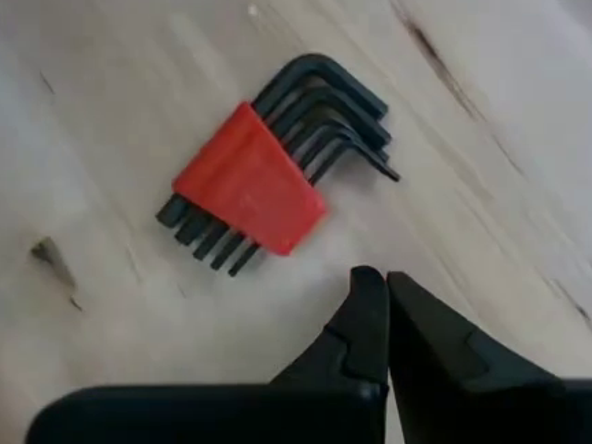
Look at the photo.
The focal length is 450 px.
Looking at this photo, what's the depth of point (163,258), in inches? About 4.9 inches.
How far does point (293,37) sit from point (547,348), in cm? About 10.2 centimeters.
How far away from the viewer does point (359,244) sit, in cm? About 11.3 centimeters.
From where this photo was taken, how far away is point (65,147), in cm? About 13.3 centimeters.
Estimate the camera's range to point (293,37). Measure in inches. About 4.7 inches.
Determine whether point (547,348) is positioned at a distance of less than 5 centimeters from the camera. No.
